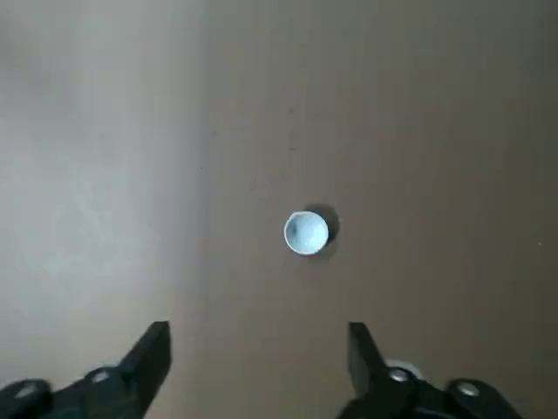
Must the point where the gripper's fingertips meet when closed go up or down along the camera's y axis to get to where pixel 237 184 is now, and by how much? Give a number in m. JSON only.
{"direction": "up", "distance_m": 0.095}

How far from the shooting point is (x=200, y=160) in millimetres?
521

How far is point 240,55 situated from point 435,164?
12.94 inches

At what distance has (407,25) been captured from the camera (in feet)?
1.526

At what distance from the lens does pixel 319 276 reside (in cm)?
54.6

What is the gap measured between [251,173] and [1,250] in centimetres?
45.2

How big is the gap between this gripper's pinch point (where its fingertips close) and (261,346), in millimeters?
456

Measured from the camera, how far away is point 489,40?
463mm

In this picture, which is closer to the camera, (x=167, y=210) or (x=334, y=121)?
(x=334, y=121)

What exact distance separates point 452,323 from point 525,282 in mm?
128

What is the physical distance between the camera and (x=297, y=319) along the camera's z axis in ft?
1.845

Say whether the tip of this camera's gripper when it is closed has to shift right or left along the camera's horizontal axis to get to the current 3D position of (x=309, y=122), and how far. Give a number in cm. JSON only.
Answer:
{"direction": "right", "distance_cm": 5.3}

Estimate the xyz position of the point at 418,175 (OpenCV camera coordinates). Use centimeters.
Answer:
(20.8, -5.3, 50.5)

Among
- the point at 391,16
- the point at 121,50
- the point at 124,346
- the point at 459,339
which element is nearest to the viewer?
the point at 391,16

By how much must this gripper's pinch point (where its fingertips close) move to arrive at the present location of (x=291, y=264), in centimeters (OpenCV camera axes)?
(2.7, 3.2, 38.9)

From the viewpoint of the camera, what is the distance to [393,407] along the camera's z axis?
0.271 ft

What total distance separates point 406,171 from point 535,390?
0.435m

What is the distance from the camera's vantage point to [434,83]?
0.478 meters

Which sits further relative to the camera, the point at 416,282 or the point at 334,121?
the point at 416,282

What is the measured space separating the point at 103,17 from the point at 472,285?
0.692 meters

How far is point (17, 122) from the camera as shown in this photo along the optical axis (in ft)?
1.725

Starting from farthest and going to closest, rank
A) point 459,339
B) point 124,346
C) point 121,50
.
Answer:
point 124,346 > point 459,339 > point 121,50

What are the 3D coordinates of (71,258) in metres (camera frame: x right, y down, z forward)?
(-0.353, 0.081, 0.565)

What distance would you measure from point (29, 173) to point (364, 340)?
2.016ft

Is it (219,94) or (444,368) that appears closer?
(219,94)

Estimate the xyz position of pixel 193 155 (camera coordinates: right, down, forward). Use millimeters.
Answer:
(-133, -85, 520)

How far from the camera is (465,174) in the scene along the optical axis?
50.1cm
